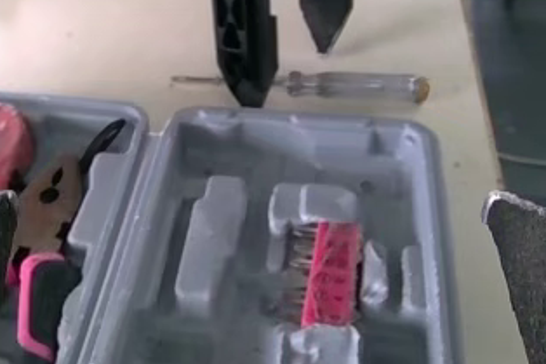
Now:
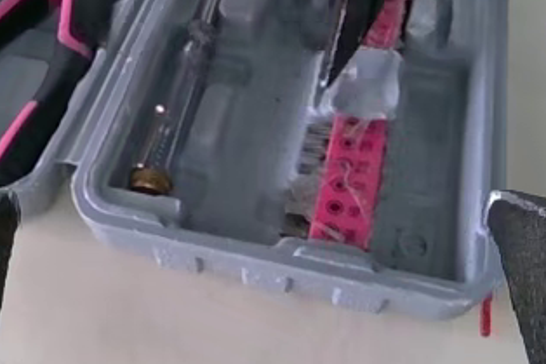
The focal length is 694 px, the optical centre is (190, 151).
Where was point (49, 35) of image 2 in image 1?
[9, 328]
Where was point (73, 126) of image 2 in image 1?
out of view
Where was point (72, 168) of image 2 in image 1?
out of view
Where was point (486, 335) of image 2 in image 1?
out of view
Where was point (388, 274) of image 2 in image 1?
out of view
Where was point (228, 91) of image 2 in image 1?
out of view
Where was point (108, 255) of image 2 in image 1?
out of view
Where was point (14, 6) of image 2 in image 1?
out of view
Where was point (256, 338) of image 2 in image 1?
out of view
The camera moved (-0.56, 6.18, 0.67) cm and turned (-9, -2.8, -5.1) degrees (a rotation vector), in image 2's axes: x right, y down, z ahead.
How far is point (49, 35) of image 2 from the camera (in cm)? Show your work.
Same point in image 1: (9, 328)
Lens distortion: small
Without the rotation = (9, 328) rotated by (9, 2.8, 5.1) degrees = (39, 200)
Shift in y = 200 - 35 = 165 px
Pixels from centre = 200 - 151 = 49 px
Depth = (focal length * move down - pixels from centre * move ahead) / shift = (694 * 6.18 - 49 * 0.67) / 165 = (4288.92 - 32.83) / 165 = 4256.09 / 165 = 25.8 cm
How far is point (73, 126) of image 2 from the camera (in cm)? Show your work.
Same point in image 1: out of view, so can't triangulate
Depth by eye ≈ 21.7 cm
